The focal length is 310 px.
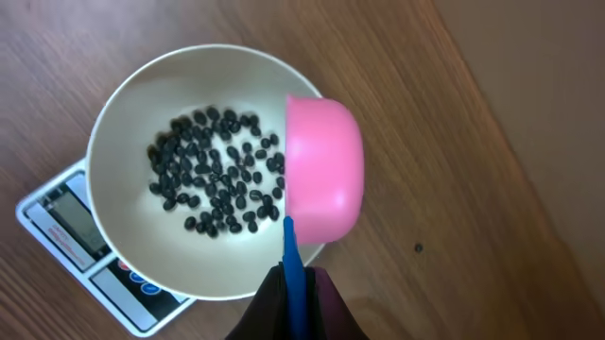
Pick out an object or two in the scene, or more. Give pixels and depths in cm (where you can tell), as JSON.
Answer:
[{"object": "beans", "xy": [219, 184], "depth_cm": 25.9}, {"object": "pink scoop", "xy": [324, 179]}]

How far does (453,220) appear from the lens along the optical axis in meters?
0.388

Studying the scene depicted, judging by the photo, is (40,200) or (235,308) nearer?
(40,200)

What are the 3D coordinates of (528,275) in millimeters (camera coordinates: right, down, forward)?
(325, 150, 430)

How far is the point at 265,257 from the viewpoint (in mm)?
248

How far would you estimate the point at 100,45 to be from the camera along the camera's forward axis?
26.8 centimetres

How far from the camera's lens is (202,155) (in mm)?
252

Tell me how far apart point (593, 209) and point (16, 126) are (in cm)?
62.8

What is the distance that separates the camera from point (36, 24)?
0.253 m

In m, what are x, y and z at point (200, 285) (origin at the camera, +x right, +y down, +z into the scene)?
(-0.067, 0.079, 0.207)

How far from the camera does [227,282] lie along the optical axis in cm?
21.8

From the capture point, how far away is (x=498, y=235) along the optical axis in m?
0.412

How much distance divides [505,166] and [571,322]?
0.887 ft

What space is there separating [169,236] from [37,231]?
108 mm

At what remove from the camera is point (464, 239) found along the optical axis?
39.4 centimetres

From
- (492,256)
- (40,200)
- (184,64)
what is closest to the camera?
(184,64)

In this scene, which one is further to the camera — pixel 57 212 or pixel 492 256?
pixel 492 256

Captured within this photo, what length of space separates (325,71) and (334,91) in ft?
0.076
